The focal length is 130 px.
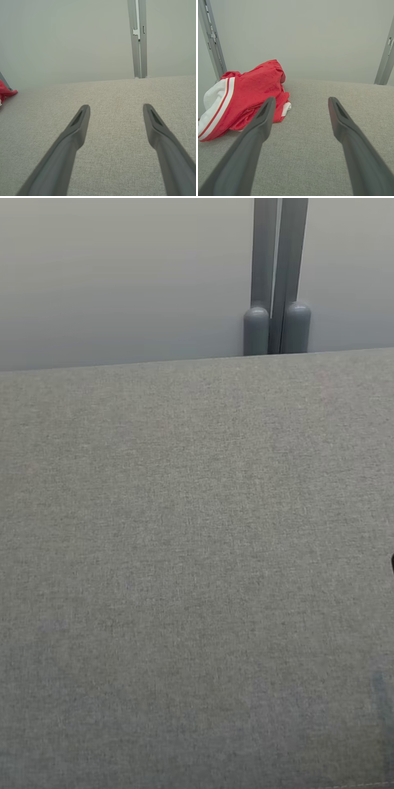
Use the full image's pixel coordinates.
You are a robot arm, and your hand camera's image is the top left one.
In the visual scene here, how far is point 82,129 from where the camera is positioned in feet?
0.291

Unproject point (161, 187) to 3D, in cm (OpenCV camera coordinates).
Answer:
(8.8, 12.4, 17.6)

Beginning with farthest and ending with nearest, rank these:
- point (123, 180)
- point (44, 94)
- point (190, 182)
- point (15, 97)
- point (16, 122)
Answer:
point (15, 97)
point (44, 94)
point (16, 122)
point (123, 180)
point (190, 182)

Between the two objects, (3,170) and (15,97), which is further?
(15,97)

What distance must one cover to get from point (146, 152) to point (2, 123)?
15.56 inches

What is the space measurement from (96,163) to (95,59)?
638 millimetres

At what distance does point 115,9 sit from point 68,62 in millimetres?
393

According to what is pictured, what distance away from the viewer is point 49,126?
33.7 cm

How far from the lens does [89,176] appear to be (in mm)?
215

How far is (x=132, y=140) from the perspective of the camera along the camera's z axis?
0.245m

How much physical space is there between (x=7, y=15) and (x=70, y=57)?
0.407 metres

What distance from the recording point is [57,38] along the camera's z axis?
2.516 feet

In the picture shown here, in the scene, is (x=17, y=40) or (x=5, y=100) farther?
(x=17, y=40)

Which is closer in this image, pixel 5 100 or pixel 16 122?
pixel 16 122

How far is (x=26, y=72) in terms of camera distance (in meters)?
0.962

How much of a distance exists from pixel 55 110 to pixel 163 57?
586mm

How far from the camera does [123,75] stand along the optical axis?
78.1 cm

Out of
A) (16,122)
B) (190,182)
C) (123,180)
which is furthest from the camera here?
(16,122)

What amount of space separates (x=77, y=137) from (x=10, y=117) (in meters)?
0.416

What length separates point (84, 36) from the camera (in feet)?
2.368

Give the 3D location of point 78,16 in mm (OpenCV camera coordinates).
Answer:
(-96, -408, 676)

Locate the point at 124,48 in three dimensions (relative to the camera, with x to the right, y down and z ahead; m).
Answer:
(0.141, -0.263, 0.695)

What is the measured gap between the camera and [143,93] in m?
0.365
